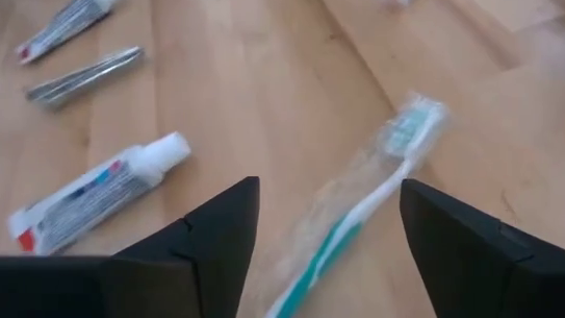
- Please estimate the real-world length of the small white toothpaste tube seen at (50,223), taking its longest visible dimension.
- 10.0 centimeters
